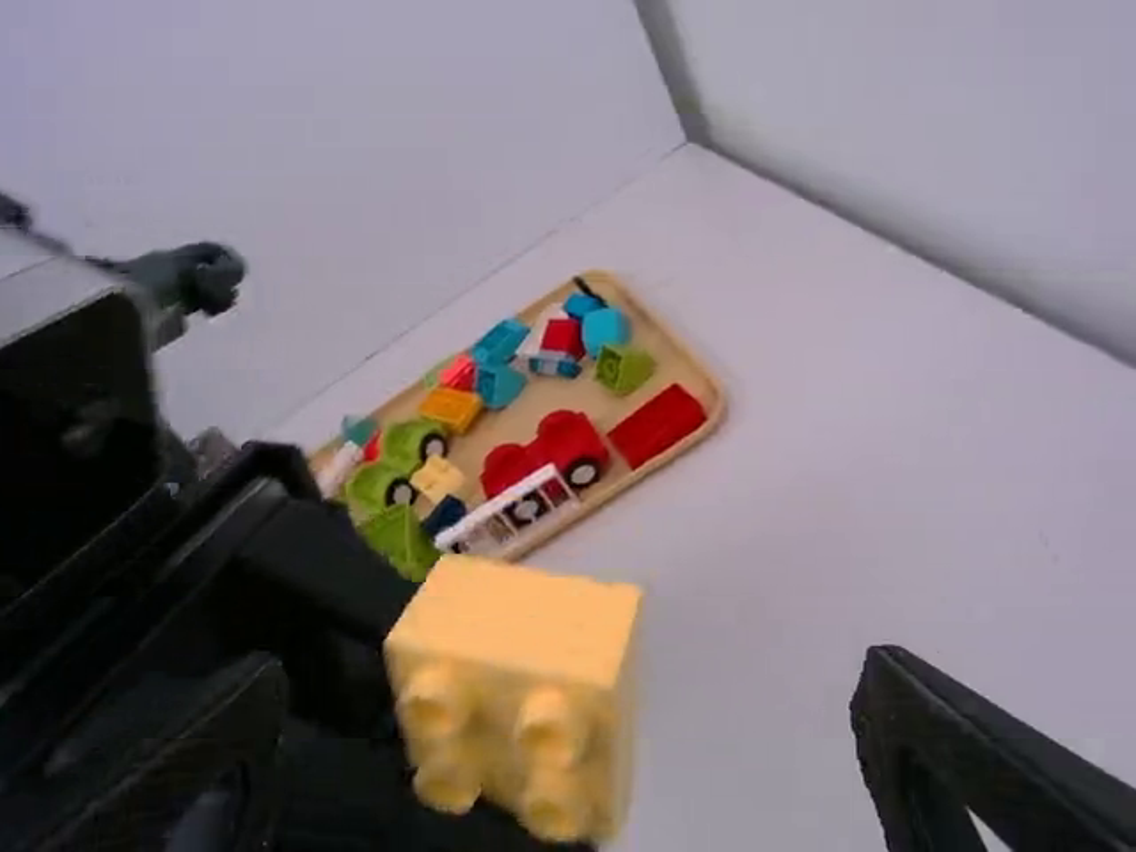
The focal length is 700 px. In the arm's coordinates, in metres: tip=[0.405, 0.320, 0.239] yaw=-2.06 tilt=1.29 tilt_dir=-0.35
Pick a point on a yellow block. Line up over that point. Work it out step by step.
Yellow block: at (517, 682)
Where the gripper would land: (575, 689)
Gap right in the image ≈ -0.005 m
Gap up in the image ≈ -0.001 m
Image right, in the arm's axes = (cos(yaw), sin(yaw)) = (cos(-2.06), sin(-2.06)) = (-0.470, -0.883)
Image up, in the arm's axes = (-sin(yaw), cos(yaw)) = (0.883, -0.470)
Move = gap right * image right + gap up * image up = -0.005 * (-0.470, -0.883) + (-0.001) * (0.883, -0.470) = (0.001, 0.005) m
New position = tip + move = (0.405, 0.320) + (0.001, 0.005) = (0.406, 0.325) m
Length of the move = sqrt(0.001^2 + 0.005^2) = 0.005 m
Lined up before moving (within 0.02 m)? 0.005 < 0.02, so yes
